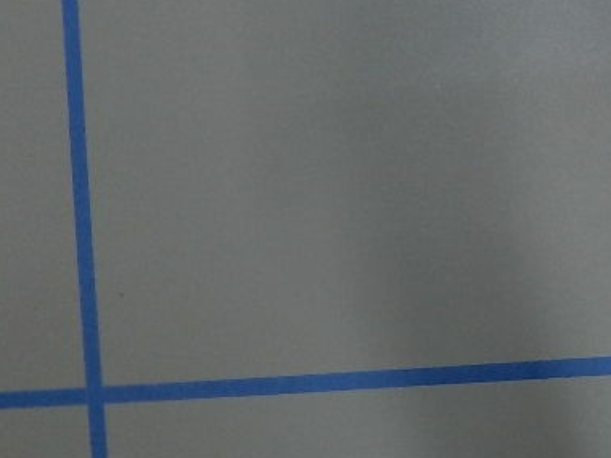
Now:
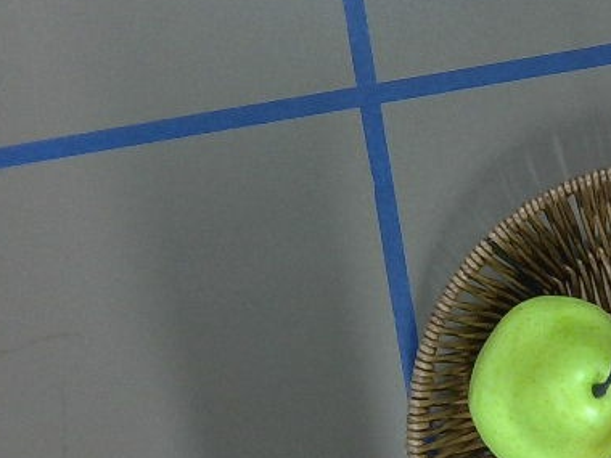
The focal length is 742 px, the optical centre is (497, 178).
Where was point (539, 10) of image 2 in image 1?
out of view
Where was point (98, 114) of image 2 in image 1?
[560, 345]
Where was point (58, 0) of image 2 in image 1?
[531, 237]
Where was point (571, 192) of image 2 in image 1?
out of view
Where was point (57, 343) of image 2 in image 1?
out of view
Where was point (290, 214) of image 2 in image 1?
out of view
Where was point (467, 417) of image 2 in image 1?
out of view
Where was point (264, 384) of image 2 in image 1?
out of view
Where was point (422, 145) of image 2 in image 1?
out of view
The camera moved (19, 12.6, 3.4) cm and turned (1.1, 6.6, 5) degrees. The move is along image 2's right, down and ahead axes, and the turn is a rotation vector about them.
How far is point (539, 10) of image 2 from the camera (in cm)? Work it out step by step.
Same point in image 1: out of view, so can't triangulate
Depth ≈ 36.4 cm
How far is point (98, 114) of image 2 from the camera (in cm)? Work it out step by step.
Same point in image 1: (560, 345)
Lens distortion: small
Without the rotation = (560, 345) rotated by (-1.1, -6.6, -5) degrees = (489, 357)
Parallax in x = 489 - 98 = 391 px
Pixels from centre = 489 - 497 = -8 px
Depth = (focal length · move right - pixels from centre · move ahead) / parallax = (742 · 19 - (-8) · 3.4) / 391 = (14098 - (-27.2)) / 391 = 14125.2 / 391 = 36.1 cm
